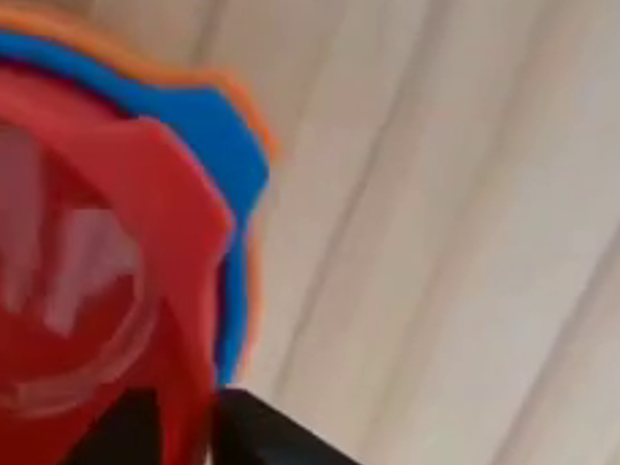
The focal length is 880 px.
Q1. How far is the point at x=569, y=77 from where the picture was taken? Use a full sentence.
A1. From the lens, the point at x=569, y=77 is about 18.9 cm away.

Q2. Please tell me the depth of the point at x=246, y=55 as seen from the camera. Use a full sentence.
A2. The camera sees the point at x=246, y=55 at a depth of 17.4 cm.

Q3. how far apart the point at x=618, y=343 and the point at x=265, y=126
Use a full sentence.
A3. The distance from the point at x=618, y=343 to the point at x=265, y=126 is 9.5 cm.

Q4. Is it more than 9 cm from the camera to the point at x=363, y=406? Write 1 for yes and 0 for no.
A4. 1

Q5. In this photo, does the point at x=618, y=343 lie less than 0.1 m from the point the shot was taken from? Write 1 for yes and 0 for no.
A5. 0

